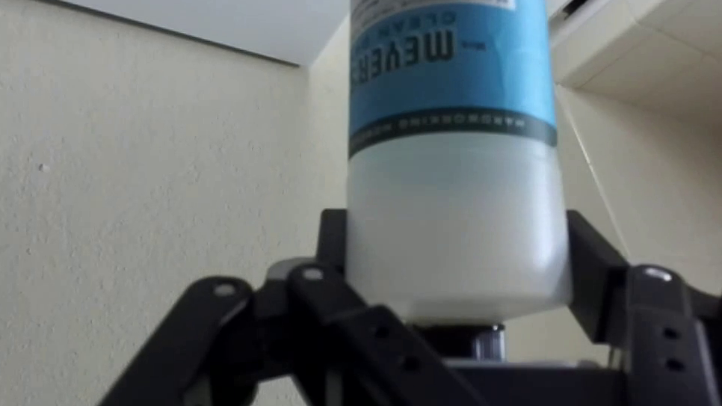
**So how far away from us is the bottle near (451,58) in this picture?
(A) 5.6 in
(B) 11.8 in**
A

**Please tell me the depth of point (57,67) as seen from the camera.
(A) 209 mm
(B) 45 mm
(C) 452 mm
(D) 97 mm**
C

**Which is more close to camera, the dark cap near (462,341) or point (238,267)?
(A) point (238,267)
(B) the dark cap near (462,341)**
B

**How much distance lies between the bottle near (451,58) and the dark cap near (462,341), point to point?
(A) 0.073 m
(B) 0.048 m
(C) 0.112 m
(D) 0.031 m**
A

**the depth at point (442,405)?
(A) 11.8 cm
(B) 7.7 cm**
B

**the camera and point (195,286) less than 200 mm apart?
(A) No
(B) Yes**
B

